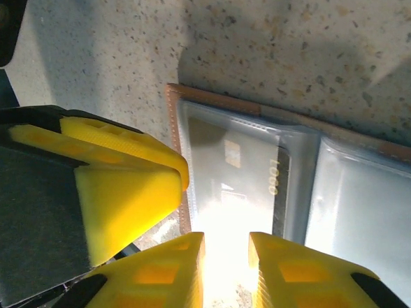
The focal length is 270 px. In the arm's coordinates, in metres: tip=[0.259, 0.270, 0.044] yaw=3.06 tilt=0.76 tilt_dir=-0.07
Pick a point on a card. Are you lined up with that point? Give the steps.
Card: pixel (239, 172)
Going straight down, the gripper lands at: (269, 210)
Gap right in the image ≈ -0.016 m
Gap up in the image ≈ 0.011 m
Image right, in the arm's axes = (cos(yaw), sin(yaw)) = (cos(3.06), sin(3.06)) = (-0.997, 0.082)
Image up, in the arm's axes = (-sin(yaw), cos(yaw)) = (-0.082, -0.997)
Move = gap right × image right + gap up × image up = -0.016 × (-0.997, 0.082) + 0.011 × (-0.082, -0.997) = (0.015, -0.012) m
Goal = tip + move = (0.259, 0.270) + (0.015, -0.012) = (0.274, 0.258) m
Distance to move = √(0.015² + (-0.012)²) = 0.019 m
Lined up (within 0.02 m)? 0.019 < 0.02, so yes
